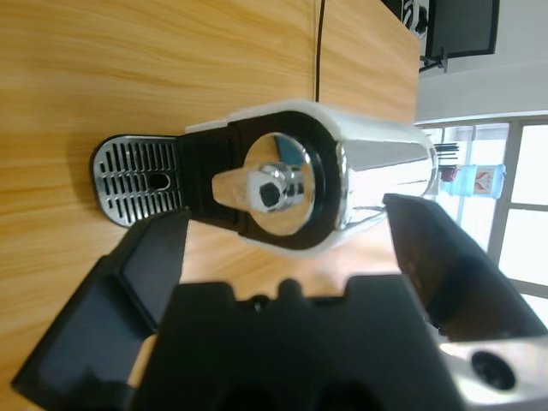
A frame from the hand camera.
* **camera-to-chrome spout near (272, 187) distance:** 14.4 centimeters
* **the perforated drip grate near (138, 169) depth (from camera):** 23.1 centimeters
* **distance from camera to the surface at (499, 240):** 192.2 centimeters
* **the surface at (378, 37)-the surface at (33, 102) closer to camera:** the surface at (33, 102)
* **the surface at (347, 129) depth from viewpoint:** 14.2 centimeters
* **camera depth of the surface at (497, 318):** 6.2 centimeters
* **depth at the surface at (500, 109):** 146.2 centimeters
